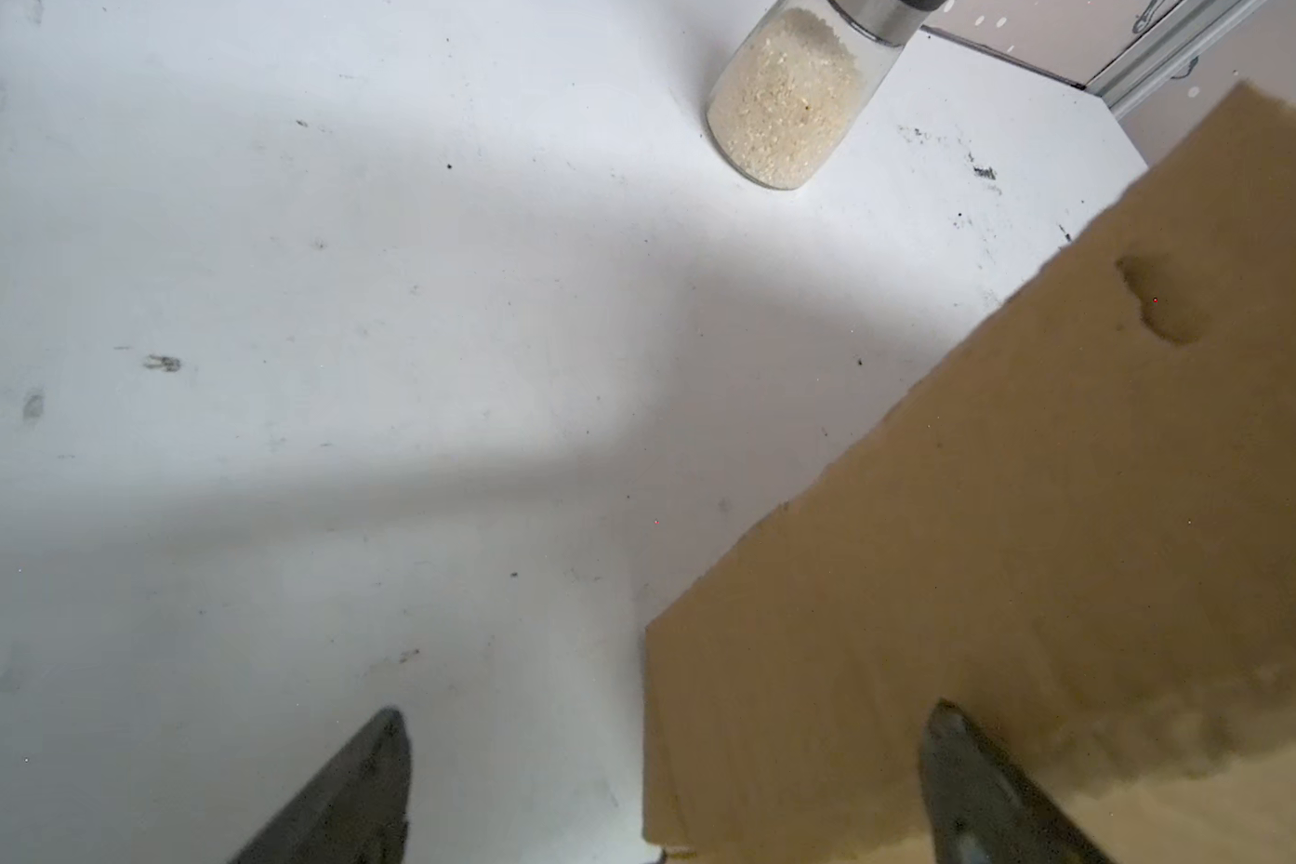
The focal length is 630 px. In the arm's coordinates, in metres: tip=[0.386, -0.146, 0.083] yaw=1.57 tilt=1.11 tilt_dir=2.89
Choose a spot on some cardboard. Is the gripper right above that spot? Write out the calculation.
Cardboard: at (1091, 564)
Going straight down, the gripper lands at: (517, 769)
Gap right in the image ≈ 0.035 m
Gap up in the image ≈ 0.014 m
Image right, in the arm's axes = (cos(yaw), sin(yaw)) = (cos(1.57), sin(1.57)) = (0.001, 1.000)
Image up, in the arm's axes = (-sin(yaw), cos(yaw)) = (-1.000, 0.001)
Move = gap right * image right + gap up * image up = 0.035 * (0.001, 1.000) + 0.014 * (-1.000, 0.001) = (-0.014, 0.035) m
Goal = tip + move = (0.386, -0.146) + (-0.014, 0.035) = (0.372, -0.111) m
Length of the move = sqrt((-0.014)^2 + 0.035^2) = 0.038 m
Lined up (within 0.02 m)? 0.038 >= 0.02, so no
